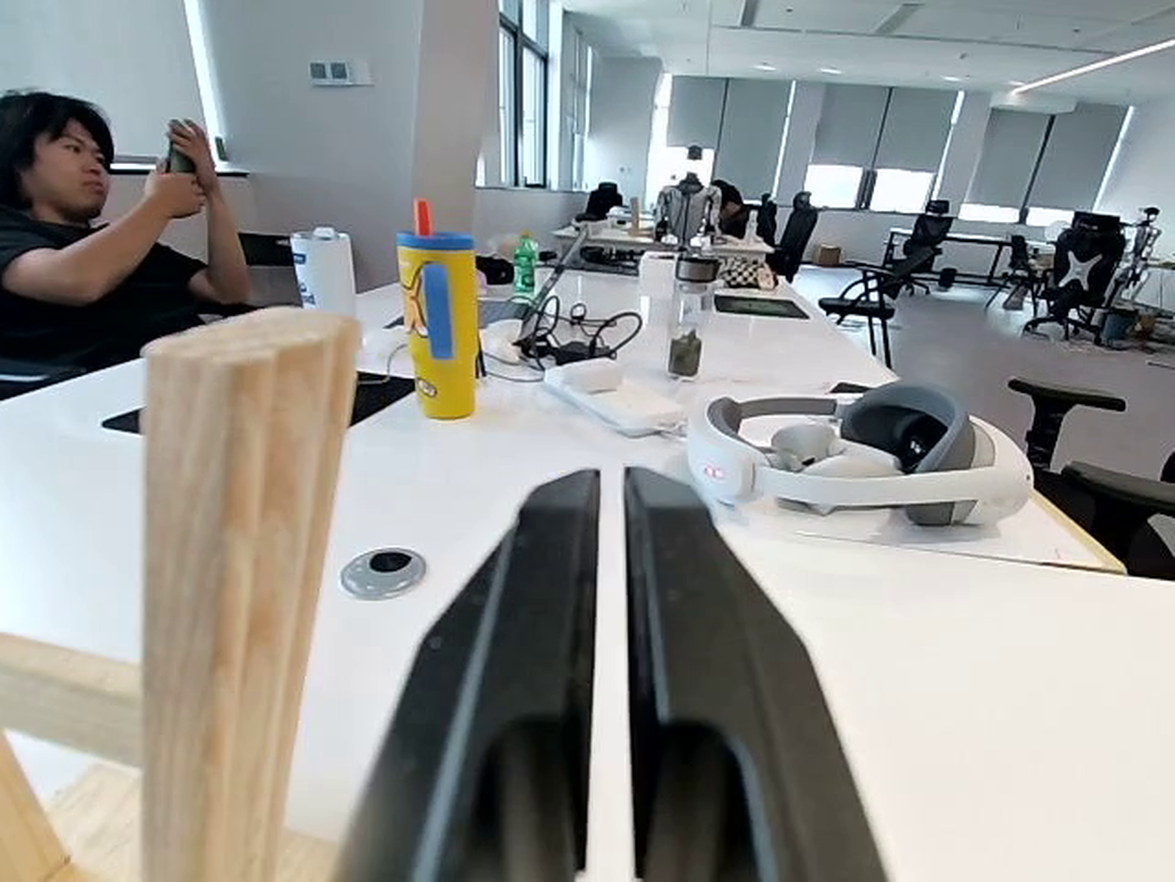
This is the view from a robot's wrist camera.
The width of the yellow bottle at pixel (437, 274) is 8.0 centimetres.
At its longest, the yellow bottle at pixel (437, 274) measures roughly 20.8 centimetres.
